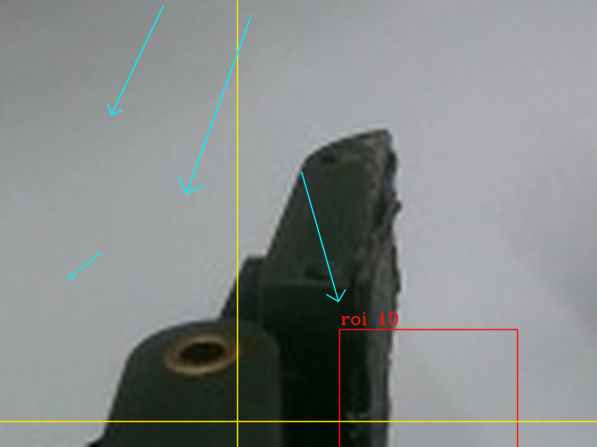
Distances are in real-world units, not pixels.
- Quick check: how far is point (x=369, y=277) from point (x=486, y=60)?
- 18.3 cm.
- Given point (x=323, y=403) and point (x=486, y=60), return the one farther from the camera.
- Point (x=486, y=60).
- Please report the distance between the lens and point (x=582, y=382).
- 18.6 cm.
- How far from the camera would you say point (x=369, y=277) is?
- 7.9 cm.
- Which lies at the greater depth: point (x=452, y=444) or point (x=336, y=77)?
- Point (x=336, y=77).
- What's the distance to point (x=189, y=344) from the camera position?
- 7.5 cm.
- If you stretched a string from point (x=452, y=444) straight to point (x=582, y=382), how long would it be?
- 3.0 cm.
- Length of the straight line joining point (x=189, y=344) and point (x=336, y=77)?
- 19.7 cm.
